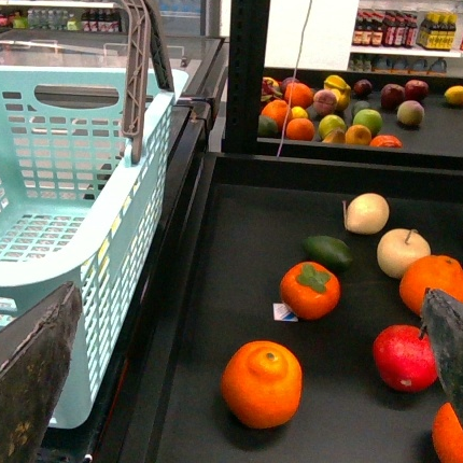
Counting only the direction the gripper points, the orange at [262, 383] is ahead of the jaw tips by 22.4cm.
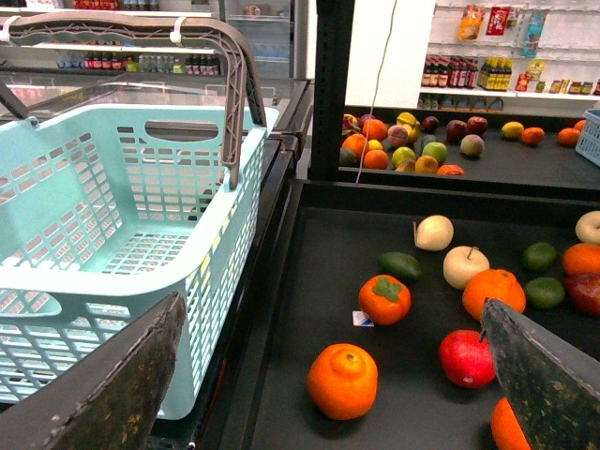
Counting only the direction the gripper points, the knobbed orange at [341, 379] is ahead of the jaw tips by 22.5cm.
